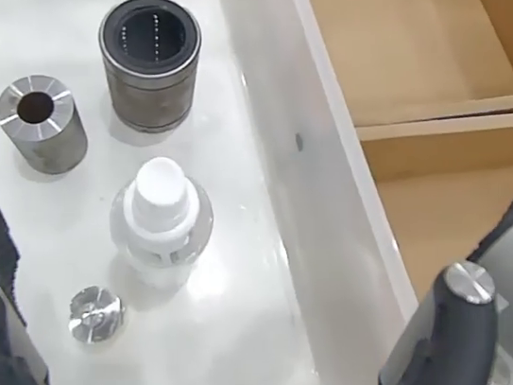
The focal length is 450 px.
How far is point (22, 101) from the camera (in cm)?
22.8
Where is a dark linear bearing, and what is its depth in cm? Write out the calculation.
Location: (150, 65)
Edge pixels: (105, 72), (198, 57)
Size in the image = √((198 - 105)² + (72 - 57)²) = 94 px
True size ≈ 4.7 cm
Distance = focal length · true size / size in the image = 450 · 4.7 / 94 = 22.5 cm
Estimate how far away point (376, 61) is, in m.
0.329
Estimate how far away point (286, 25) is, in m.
0.231
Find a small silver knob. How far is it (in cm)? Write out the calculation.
Location: (95, 315)
Edge pixels: (94, 342), (99, 287)
Size in the image = √((99 - 94)² + (342 - 287)²) = 55 px
True size ≈ 2.4 cm
Distance = focal length · true size / size in the image = 450 · 2.4 / 55 = 19.6 cm
